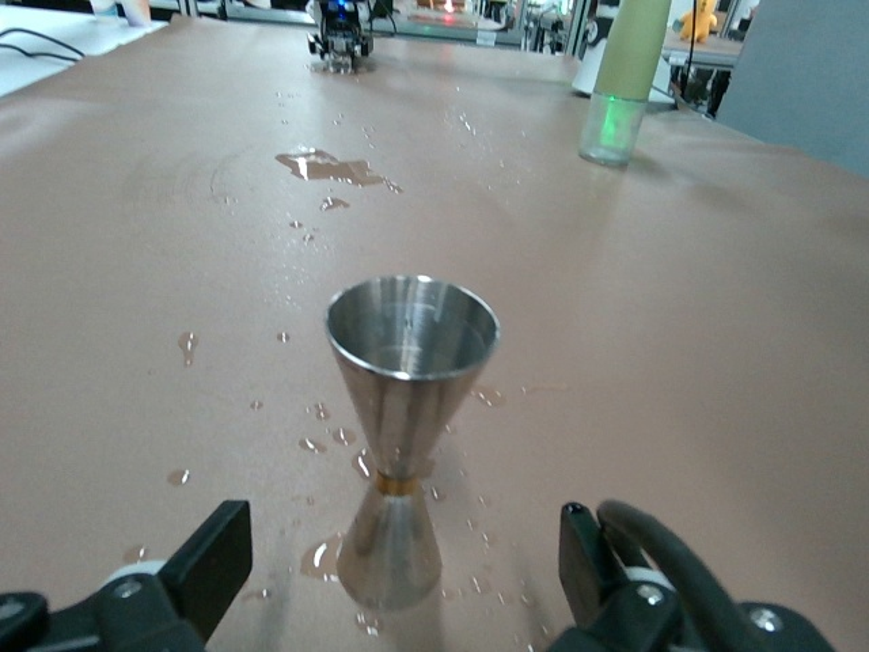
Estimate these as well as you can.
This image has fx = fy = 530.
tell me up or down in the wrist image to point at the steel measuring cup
up
